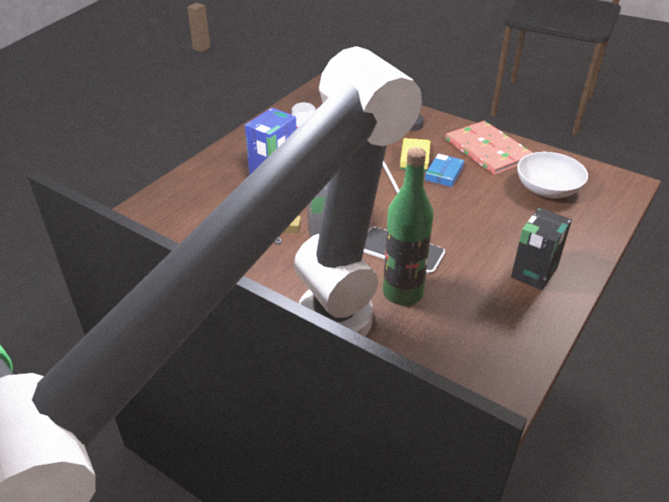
Operator: How far from the camera would you say the point at <351, 319> is? Answer in a sentence.
Robot: Measured from the camera, the point at <351, 319> is 1.13 meters away.
Operator: Which is the closer of the two, the point at <20, 369> or the box @ <444, 170>? Answer in a sentence.
Robot: Of the point at <20, 369> and the box @ <444, 170>, nearest the camera position is the box @ <444, 170>.
Operator: The book @ <488, 146> is less than 0.8 meters from camera, true?
Robot: no
Operator: depth of the bowl @ <552, 174>
Answer in a sentence.
Robot: Measured from the camera, the bowl @ <552, 174> is 1.51 meters away.
Operator: Please report the distance between the lens and the point at <99, 309>. Answer in a sentence.
Robot: From the viewpoint of this photo, the point at <99, 309> is 1.38 meters away.
Operator: What is the distance between the camera and the point at <312, 94>? Answer in a sentence.
Robot: The scene depth at the point at <312, 94> is 1.81 meters.
Operator: I want to know how far the point at <590, 338> is from the camera. Answer in a sentence.
Robot: The depth of the point at <590, 338> is 2.10 meters.
